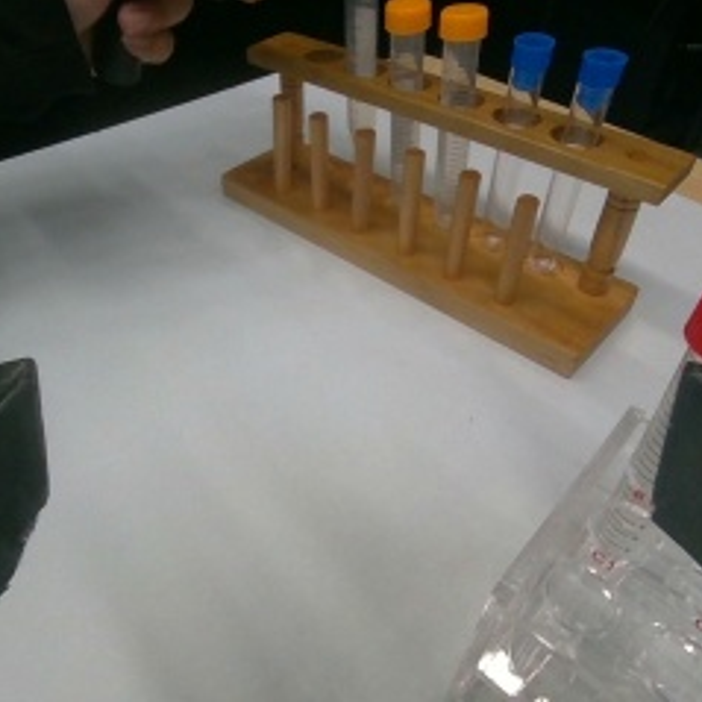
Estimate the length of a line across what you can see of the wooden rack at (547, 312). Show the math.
Physical span ≈ 19.1 cm
Edge pixels: (274, 140), (615, 260)
Span in pixels = sqrt((615 - 274)^2 + (260 - 140)^2) = 361 px
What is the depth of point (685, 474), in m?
0.084
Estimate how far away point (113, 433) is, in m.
0.279
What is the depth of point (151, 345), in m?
0.317
